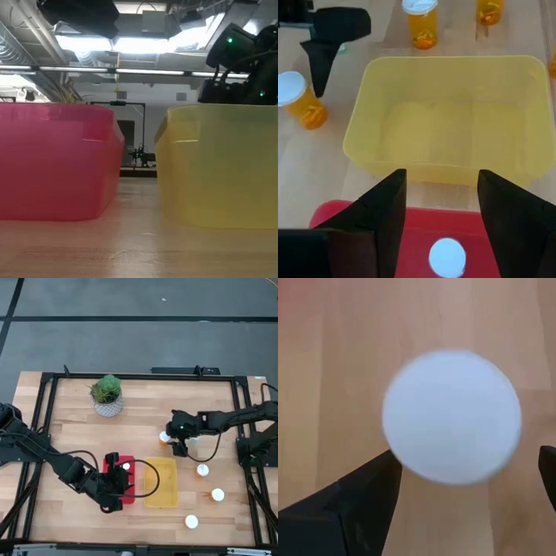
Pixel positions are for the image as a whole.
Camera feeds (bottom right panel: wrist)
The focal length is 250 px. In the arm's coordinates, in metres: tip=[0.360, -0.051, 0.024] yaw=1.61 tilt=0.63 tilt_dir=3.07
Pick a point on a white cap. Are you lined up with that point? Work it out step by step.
White cap: pixel (451, 417)
Spot straight below the gripper: (473, 458)
Gap right in the picture ≈ -0.013 m
Gap up in the picture ≈ 0.010 m
Picture right, in the arm's axes = (cos(yaw), sin(yaw)) = (cos(1.61), sin(1.61)) = (-0.039, 0.999)
Picture up, in the arm's axes = (-sin(yaw), cos(yaw)) = (-0.999, -0.039)
Move = gap right · picture right + gap up · picture up = -0.013 · (-0.039, 0.999) + 0.010 · (-0.999, -0.039) = (-0.009, -0.013) m
Target = tip + move = (0.360, -0.051) + (-0.009, -0.013) = (0.351, -0.064) m
Distance to move = √((-0.009)² + (-0.013)²) = 0.016 m
Lined up (within 0.02 m)? 0.016 < 0.02, so yes
